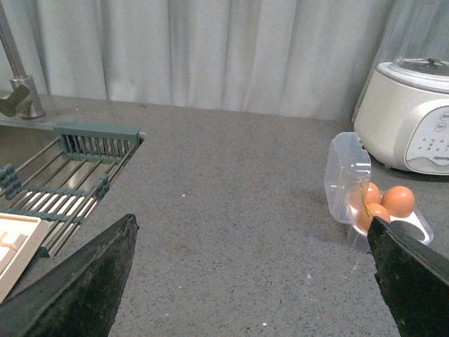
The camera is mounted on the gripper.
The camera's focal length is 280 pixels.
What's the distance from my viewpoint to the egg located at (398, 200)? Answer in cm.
Its depth is about 38.7 cm.
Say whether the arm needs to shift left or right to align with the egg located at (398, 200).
That's right.
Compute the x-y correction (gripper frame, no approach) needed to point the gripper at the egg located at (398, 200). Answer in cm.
It's 23.3 cm right and 16.0 cm down.
